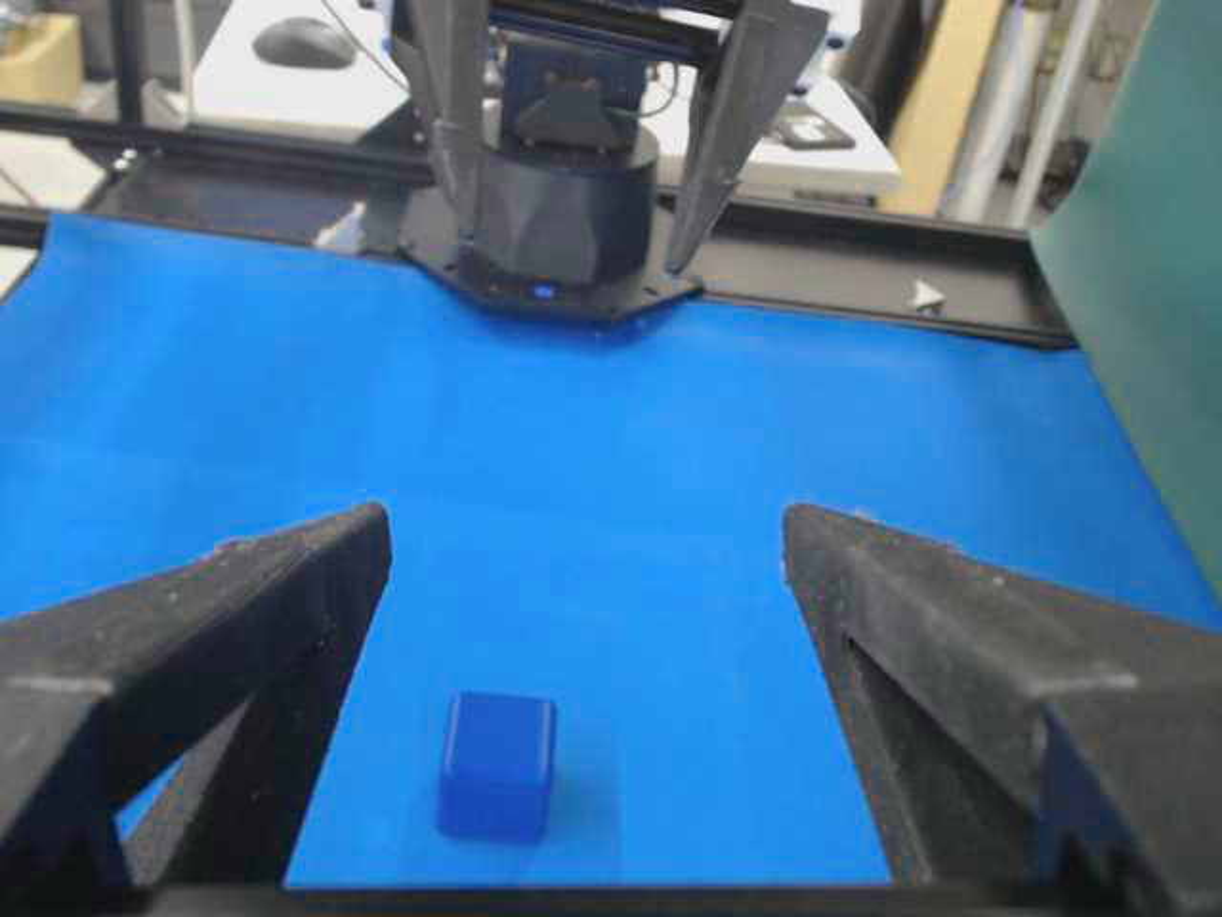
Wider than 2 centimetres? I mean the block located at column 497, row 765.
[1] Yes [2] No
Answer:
1
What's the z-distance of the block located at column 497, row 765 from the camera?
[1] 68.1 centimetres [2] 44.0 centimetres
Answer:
2
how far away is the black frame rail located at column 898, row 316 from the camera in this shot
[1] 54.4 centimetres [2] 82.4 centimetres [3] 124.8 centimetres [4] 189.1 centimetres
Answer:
2
